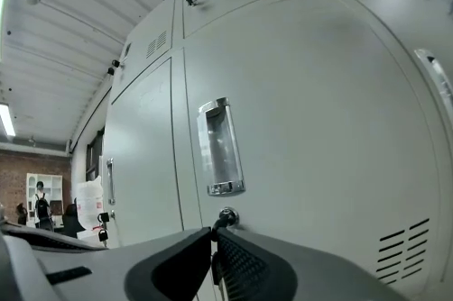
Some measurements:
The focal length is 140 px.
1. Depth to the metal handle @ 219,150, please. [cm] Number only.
14.6
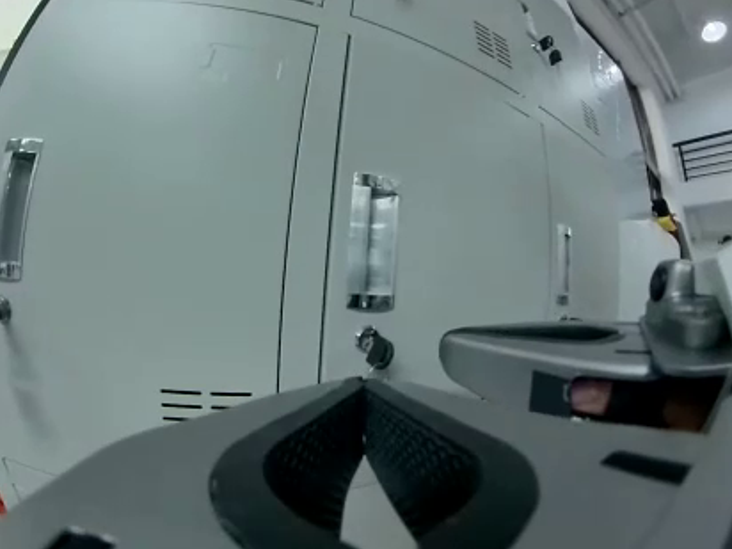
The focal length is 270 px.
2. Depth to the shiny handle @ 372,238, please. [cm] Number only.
21.8
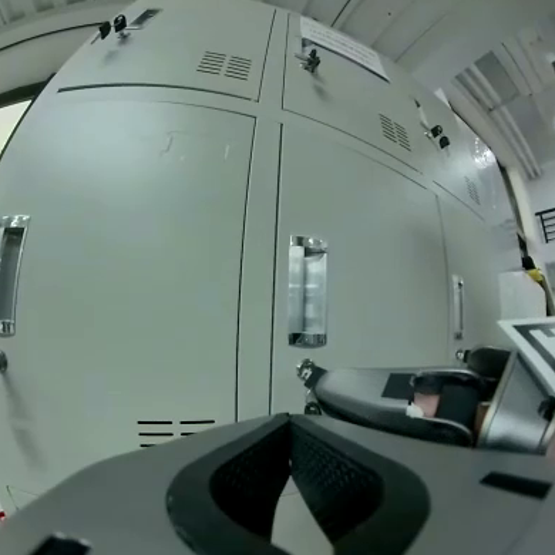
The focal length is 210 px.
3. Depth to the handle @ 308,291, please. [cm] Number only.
21.0
